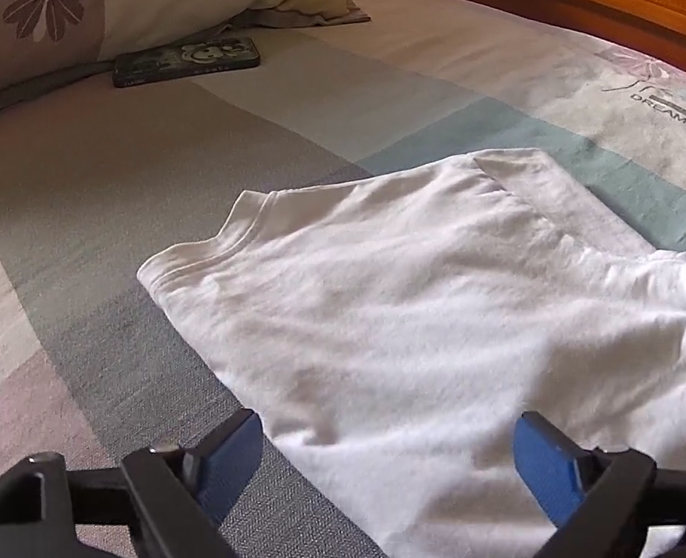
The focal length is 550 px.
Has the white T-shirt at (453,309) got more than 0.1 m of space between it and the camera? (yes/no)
Yes.

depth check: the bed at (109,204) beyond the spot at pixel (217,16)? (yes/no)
No.

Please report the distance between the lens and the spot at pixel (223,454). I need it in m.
It's about 0.121 m away.

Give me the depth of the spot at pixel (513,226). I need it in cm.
Close to 31.0 cm.

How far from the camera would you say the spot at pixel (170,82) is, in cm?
About 52.6 cm from the camera.

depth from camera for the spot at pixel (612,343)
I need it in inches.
About 9.6 in from the camera.

